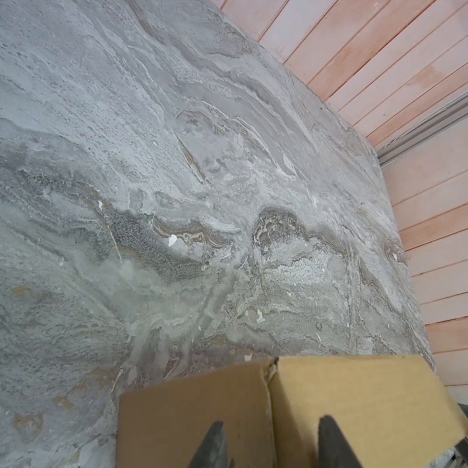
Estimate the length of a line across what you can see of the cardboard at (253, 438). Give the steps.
Actual size ~ 22.1 cm
Endpoints: (117, 440), (463, 437)
Size in the image = sqrt((463 - 117)**2 + (440 - 437)**2) = 346 px
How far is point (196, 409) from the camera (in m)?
0.142
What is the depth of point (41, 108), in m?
0.223
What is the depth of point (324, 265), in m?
0.442
